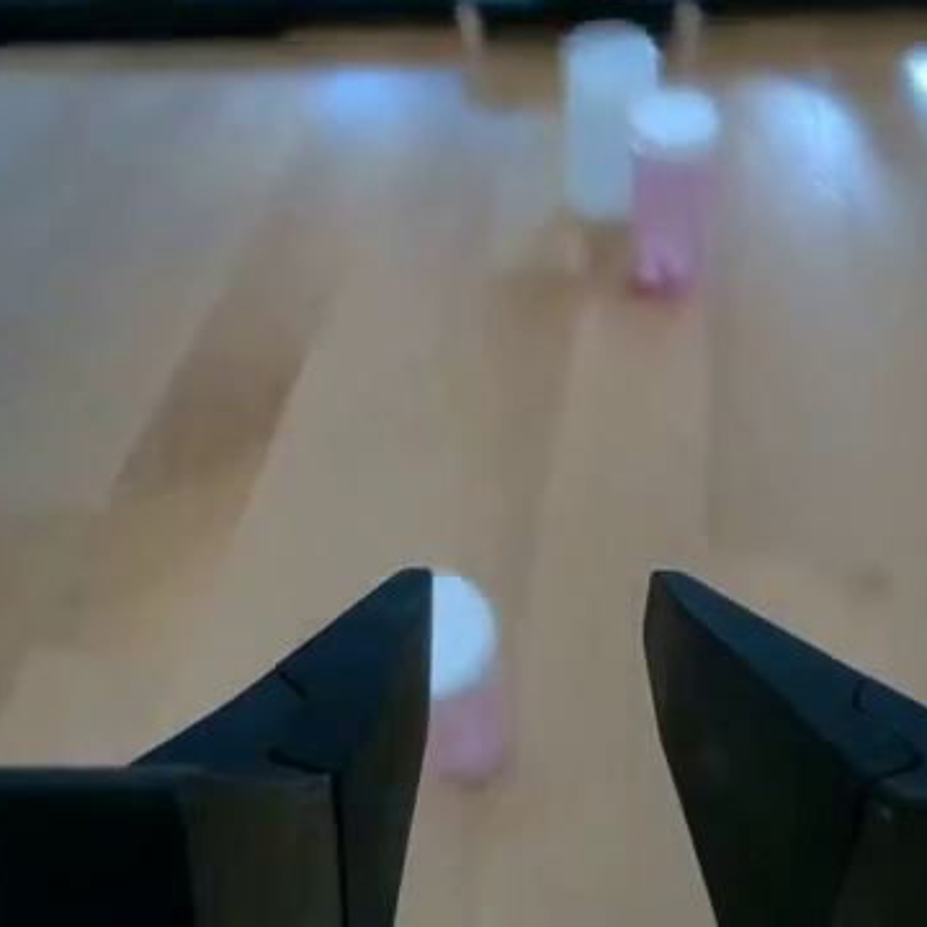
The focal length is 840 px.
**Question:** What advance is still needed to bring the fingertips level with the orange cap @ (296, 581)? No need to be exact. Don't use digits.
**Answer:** not in view

